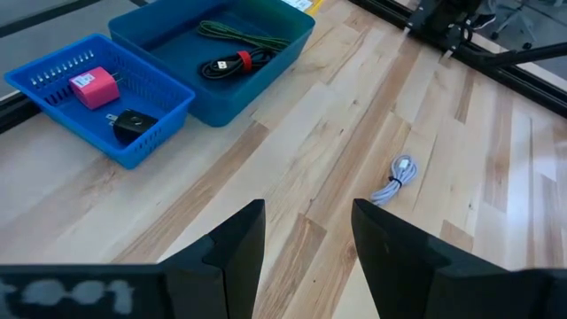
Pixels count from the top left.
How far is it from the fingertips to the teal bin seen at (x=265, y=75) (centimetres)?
Around 31.7 centimetres

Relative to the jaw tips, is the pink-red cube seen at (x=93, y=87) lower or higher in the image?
Higher

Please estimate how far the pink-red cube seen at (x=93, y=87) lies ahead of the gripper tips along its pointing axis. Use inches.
Around 9.5 inches

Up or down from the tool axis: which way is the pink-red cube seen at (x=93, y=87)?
Up

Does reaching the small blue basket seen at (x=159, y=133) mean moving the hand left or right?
Left

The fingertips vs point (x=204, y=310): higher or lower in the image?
Higher

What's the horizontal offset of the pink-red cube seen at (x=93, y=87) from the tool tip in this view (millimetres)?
Left: 233 millimetres

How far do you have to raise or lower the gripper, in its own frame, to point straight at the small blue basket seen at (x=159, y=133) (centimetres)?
Down: 2.2 centimetres

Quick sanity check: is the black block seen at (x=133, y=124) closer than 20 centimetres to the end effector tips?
Nope

